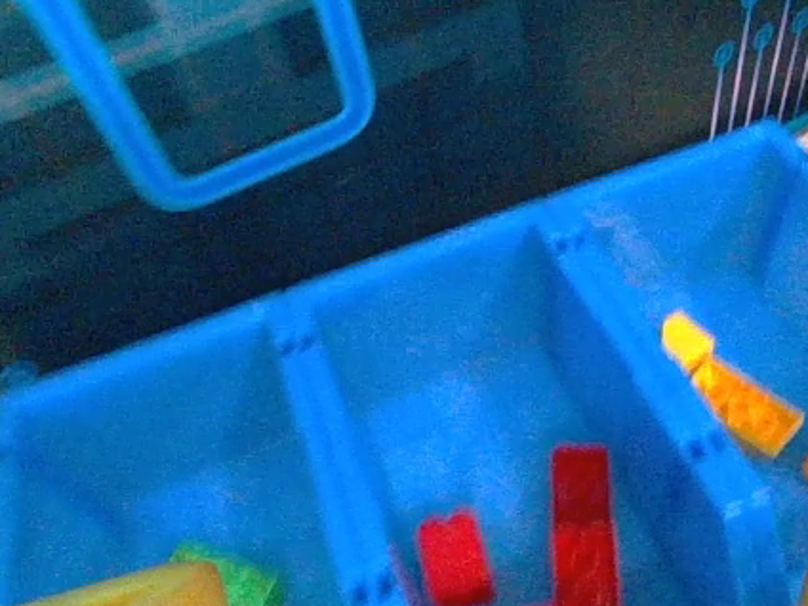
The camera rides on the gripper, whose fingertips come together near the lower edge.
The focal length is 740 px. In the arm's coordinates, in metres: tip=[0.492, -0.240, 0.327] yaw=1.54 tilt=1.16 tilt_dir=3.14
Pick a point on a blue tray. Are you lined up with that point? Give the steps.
Blue tray: at (517, 248)
Going straight down, the gripper lands: below the image
Error right in the image ≈ -0.009 m
Error up in the image ≈ 0.270 m
Image right, in the arm's axes = (cos(yaw), sin(yaw)) = (cos(1.54), sin(1.54)) = (0.031, 1.000)
Image up, in the arm's axes = (-sin(yaw), cos(yaw)) = (-1.000, 0.031)
Move = error right × image right + error up × image up = -0.009 × (0.031, 1.000) + 0.270 × (-1.000, 0.031) = (-0.270, -0.001) m
Target = tip + move = (0.492, -0.240) + (-0.270, -0.001) = (0.222, -0.241) m
Length of the move = √((-0.270)² + (-0.001)²) = 0.270 m
Lined up (within 0.02 m)? 0.270 ≥ 0.02, so no
